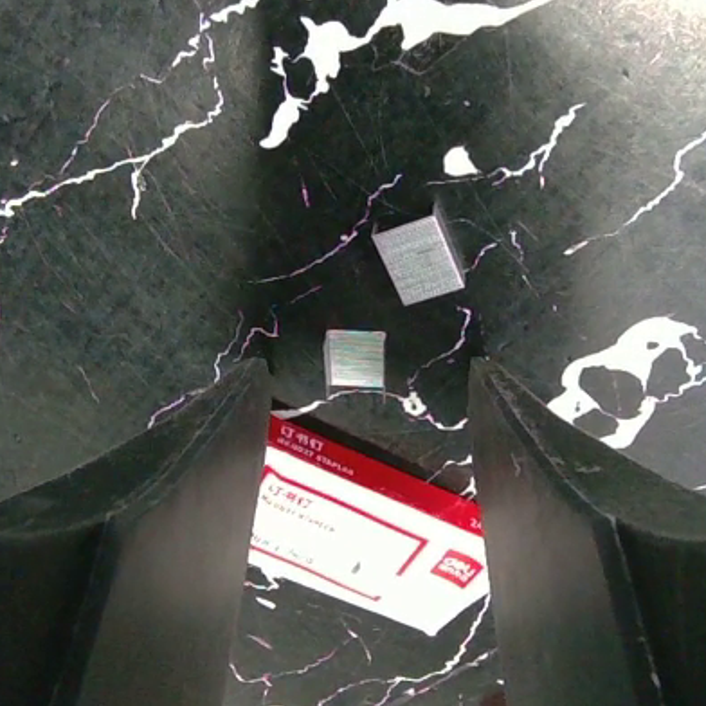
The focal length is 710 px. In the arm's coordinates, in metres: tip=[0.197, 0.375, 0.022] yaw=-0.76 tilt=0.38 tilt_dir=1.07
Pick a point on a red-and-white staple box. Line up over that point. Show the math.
Red-and-white staple box: at (364, 521)
Where the gripper would land: (369, 363)
Gap right in the image ≈ 0.000 m
Gap up in the image ≈ -0.037 m
Image right, in the arm's axes = (cos(yaw), sin(yaw)) = (cos(-0.76), sin(-0.76)) = (0.725, -0.689)
Image up, in the arm's axes = (-sin(yaw), cos(yaw)) = (0.689, 0.725)
Move = gap right × image right + gap up × image up = 0.000 × (0.725, -0.689) + (-0.037) × (0.689, 0.725) = (-0.025, -0.027) m
Goal = tip + move = (0.197, 0.375) + (-0.025, -0.027) = (0.172, 0.348) m
Distance to move = √((-0.025)² + (-0.027)²) = 0.037 m
Already lined up (within 0.02 m)? 0.037 ≥ 0.02, so no
